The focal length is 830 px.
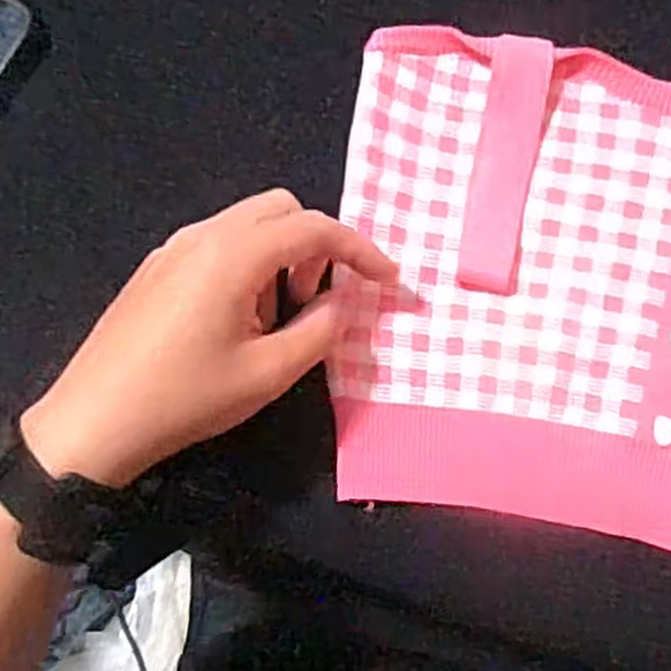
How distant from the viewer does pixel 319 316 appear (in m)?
0.339

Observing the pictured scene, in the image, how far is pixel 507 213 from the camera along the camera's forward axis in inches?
14.89

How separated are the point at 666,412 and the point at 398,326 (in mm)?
123

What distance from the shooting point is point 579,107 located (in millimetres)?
386

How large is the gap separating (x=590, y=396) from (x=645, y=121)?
0.131 metres

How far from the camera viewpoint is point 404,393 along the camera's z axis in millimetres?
368

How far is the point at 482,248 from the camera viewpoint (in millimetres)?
376

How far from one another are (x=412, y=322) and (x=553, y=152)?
10.3cm

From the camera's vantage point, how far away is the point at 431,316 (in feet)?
1.227

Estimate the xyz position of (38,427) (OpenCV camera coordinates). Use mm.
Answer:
(-109, 35, 311)

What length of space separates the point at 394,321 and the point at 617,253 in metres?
0.105

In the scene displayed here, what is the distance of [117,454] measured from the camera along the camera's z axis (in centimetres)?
30.4

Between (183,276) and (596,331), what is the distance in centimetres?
18.0

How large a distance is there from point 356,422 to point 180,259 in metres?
0.105

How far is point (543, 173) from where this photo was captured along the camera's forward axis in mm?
382

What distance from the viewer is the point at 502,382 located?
36.4 cm

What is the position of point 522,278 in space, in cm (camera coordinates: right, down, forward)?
(8.6, -2.5, 37.2)

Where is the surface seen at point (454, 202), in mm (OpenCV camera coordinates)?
(56, -60, 384)
